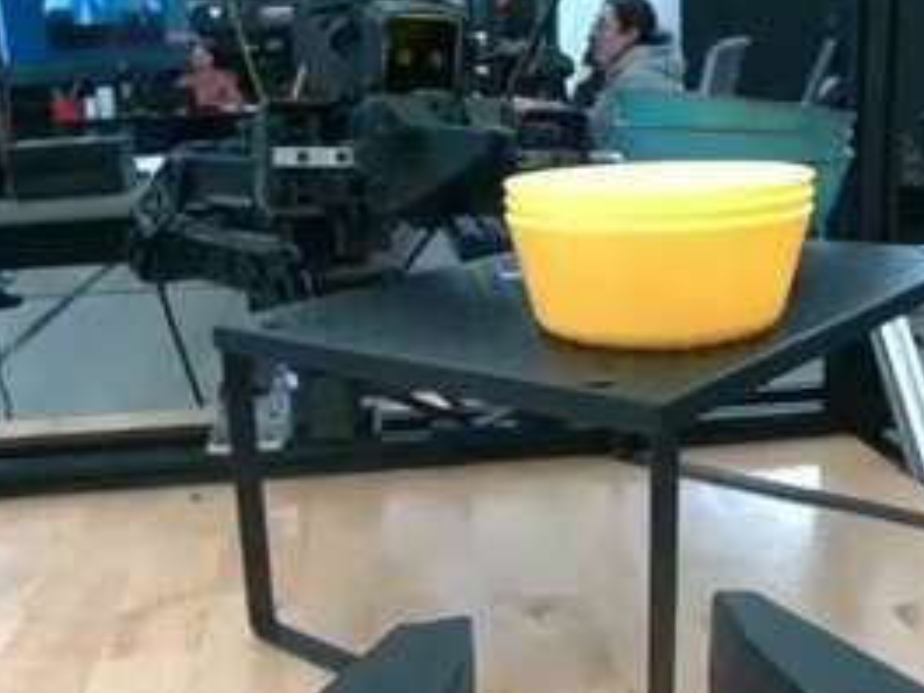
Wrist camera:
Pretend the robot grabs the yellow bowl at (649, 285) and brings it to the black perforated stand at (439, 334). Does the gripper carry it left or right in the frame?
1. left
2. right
1. left

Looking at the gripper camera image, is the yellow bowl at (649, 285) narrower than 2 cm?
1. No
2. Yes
1. No

